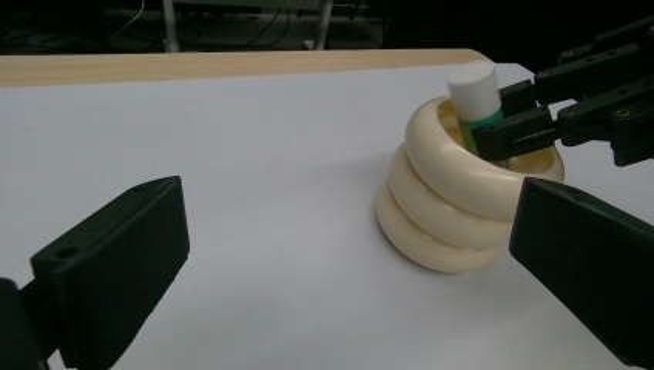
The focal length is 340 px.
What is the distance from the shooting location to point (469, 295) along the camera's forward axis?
0.242 metres

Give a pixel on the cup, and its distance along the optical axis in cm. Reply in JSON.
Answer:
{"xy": [440, 208], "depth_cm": 20.8}

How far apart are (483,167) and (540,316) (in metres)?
0.136

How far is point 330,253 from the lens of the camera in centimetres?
24.2

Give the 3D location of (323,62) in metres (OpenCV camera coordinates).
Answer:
(-0.006, -0.176, 0.478)

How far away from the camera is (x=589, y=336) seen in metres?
0.239

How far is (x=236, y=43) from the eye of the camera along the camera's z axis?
173.2 centimetres

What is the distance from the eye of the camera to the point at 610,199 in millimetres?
364

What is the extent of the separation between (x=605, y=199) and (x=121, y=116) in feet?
1.636

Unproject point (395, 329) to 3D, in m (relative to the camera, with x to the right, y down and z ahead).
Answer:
(0.044, 0.092, 0.213)

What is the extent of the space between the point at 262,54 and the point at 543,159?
14.59 inches

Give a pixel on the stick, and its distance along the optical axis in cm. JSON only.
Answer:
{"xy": [472, 88], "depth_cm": 18.9}

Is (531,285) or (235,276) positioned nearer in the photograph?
(235,276)

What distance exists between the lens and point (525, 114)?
0.605 feet

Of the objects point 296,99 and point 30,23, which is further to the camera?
point 30,23

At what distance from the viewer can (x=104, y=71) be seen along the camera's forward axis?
0.360 meters

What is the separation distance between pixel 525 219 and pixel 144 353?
191 millimetres

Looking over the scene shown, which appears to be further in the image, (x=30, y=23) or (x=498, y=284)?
(x=30, y=23)

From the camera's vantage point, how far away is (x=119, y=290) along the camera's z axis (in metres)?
0.064
